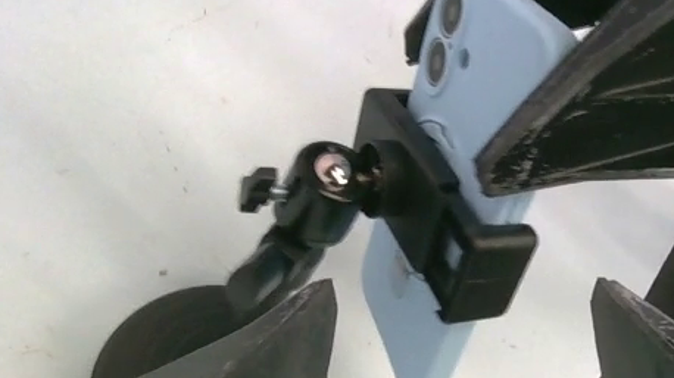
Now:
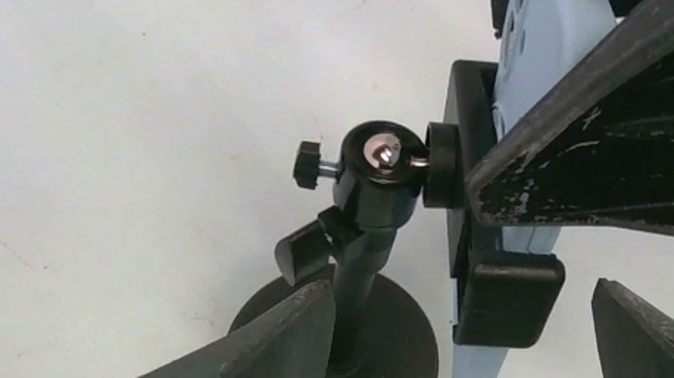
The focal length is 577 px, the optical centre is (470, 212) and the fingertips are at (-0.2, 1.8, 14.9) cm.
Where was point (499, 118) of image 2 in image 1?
[437, 128]
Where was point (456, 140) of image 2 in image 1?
[404, 152]
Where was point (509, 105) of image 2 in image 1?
[454, 113]
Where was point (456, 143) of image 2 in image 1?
[404, 155]
